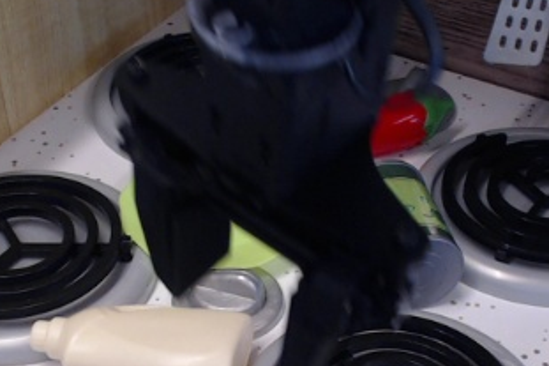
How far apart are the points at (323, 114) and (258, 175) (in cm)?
2.3
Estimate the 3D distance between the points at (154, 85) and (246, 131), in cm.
4.5
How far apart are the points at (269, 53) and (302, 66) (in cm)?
0.8
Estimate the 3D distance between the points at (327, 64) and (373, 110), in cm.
5.2
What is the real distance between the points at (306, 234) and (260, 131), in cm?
3.8
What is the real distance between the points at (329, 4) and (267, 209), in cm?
7.0
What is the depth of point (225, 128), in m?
0.272
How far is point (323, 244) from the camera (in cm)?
29.1
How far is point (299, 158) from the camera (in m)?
0.274
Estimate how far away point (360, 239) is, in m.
0.271
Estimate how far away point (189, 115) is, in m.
0.291
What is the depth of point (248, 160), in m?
0.274
